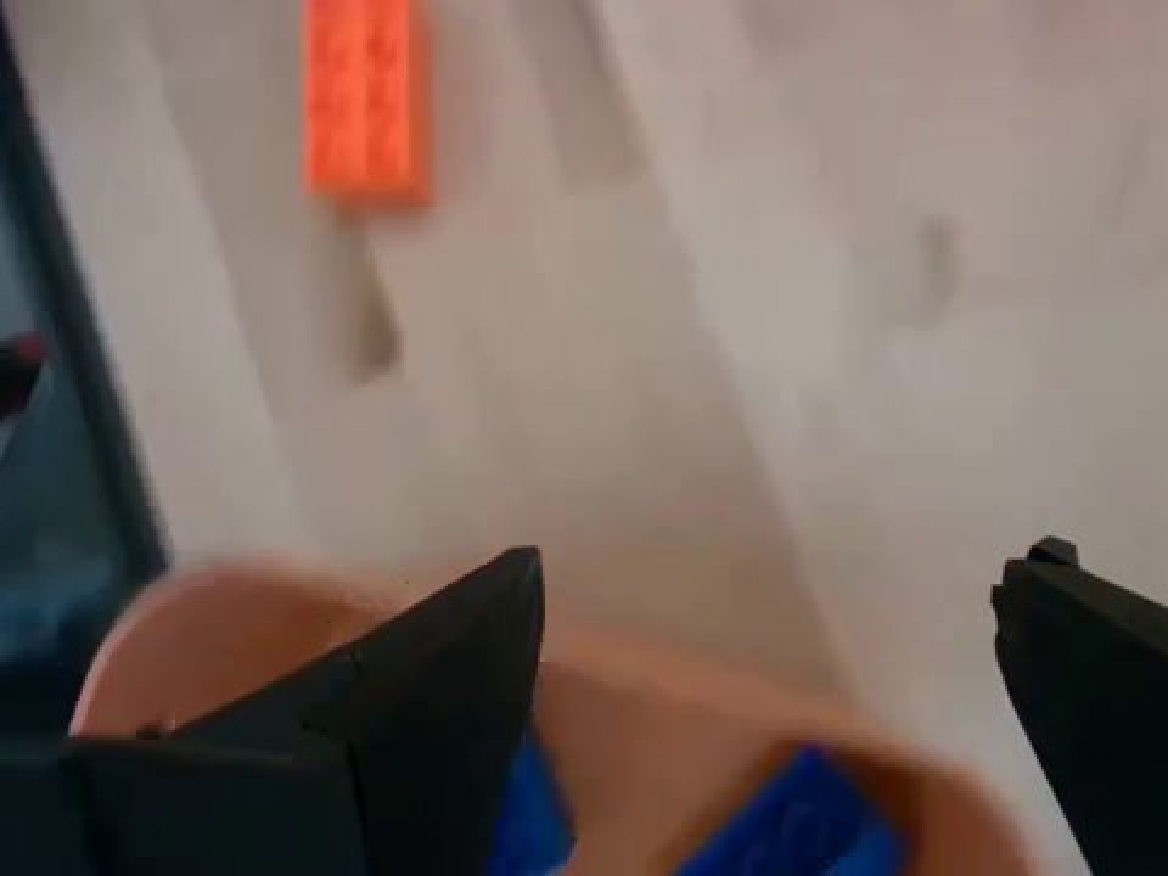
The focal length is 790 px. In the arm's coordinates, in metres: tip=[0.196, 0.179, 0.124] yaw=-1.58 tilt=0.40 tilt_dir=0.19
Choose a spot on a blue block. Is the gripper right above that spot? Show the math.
Blue block: pixel (809, 828)
Going straight down, the gripper lands at: (755, 515)
Error right in the image ≈ 0.015 m
Error up in the image ≈ -0.082 m
Image right, in the arm's axes = (cos(yaw), sin(yaw)) = (cos(-1.58), sin(-1.58)) = (-0.009, -1.000)
Image up, in the arm's axes = (-sin(yaw), cos(yaw)) = (1.000, -0.009)
Move = error right × image right + error up × image up = 0.015 × (-0.009, -1.000) + (-0.082) × (1.000, -0.009) = (-0.082, -0.014) m
Goal = tip + move = (0.196, 0.179) + (-0.082, -0.014) = (0.114, 0.165) m
Length of the move = √((-0.082)² + (-0.014)²) = 0.083 m
Lined up (within 0.02 m)? 0.083 ≥ 0.02, so no
